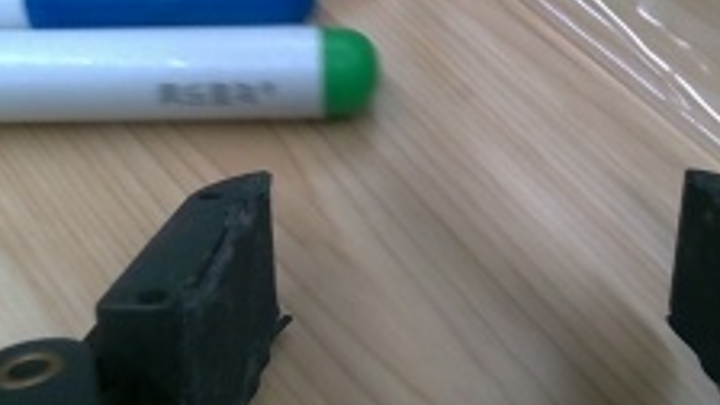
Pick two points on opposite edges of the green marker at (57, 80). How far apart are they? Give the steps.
Actual size ~ 1.5 cm
Endpoints: (57, 30), (57, 120)
Size in the image = 120 - 30 = 90 px
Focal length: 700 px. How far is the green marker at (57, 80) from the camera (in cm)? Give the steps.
Distance from the camera = focal length * actual size / size in the image = 700 * 1.5 / 90 = 11.7 cm
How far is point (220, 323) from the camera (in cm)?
6.8
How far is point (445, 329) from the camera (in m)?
0.11
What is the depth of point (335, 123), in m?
0.12
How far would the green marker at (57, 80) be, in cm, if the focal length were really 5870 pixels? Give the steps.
Distance from the camera = focal length * actual size / size in the image = 5870 * 1.5 / 90 = 97.8 cm
